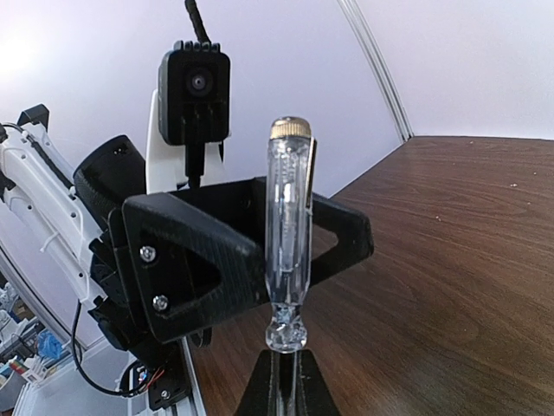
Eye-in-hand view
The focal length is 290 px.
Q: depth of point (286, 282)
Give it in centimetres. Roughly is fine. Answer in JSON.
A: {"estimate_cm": 9}
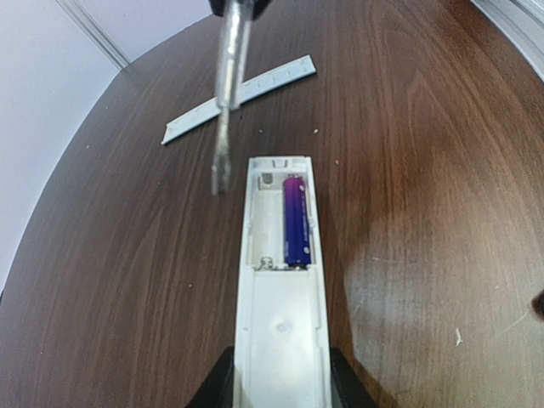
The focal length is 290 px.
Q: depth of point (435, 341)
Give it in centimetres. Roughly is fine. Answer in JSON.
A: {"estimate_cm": 9}
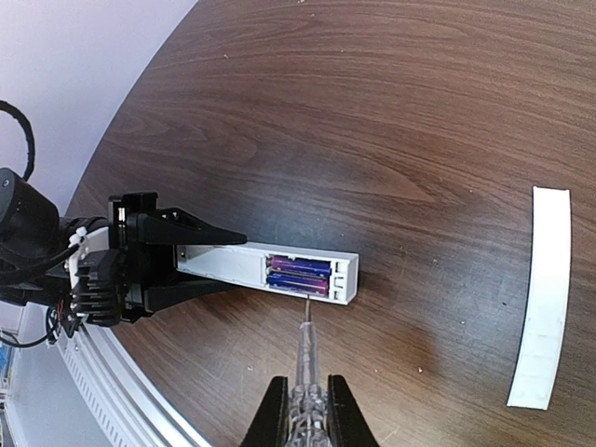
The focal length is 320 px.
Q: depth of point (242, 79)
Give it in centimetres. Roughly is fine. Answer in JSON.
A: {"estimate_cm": 37}
